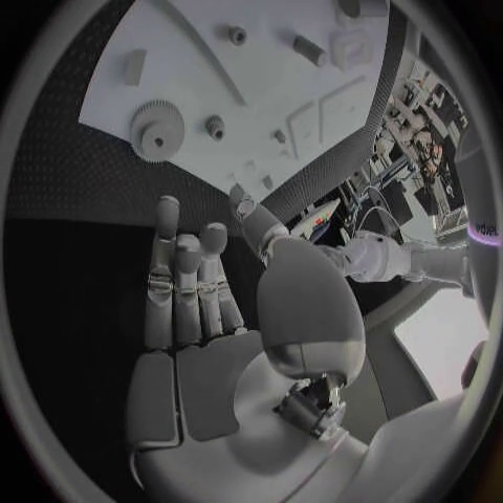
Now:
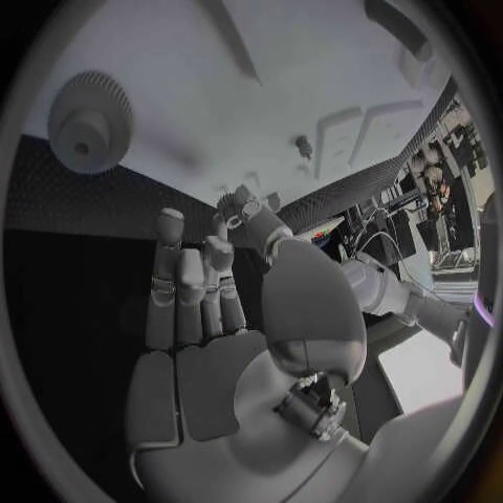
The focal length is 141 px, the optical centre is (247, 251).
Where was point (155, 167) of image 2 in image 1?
[190, 162]
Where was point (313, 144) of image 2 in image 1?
[286, 133]
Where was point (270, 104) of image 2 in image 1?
[255, 116]
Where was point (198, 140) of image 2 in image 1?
[216, 143]
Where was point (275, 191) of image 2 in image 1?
[267, 174]
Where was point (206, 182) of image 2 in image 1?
[220, 172]
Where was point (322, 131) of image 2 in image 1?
[289, 123]
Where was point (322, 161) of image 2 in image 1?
[297, 144]
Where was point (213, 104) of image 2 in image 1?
[224, 122]
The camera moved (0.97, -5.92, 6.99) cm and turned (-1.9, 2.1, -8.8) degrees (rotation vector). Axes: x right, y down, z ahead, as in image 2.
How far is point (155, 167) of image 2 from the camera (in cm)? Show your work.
In image 1: (190, 162)
Lens distortion: too large to triangulate
Estimated depth ≈ 10.0 cm
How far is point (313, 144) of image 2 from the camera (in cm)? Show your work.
In image 1: (286, 133)
Lens distortion: too large to triangulate
Estimated depth ≈ 13.6 cm
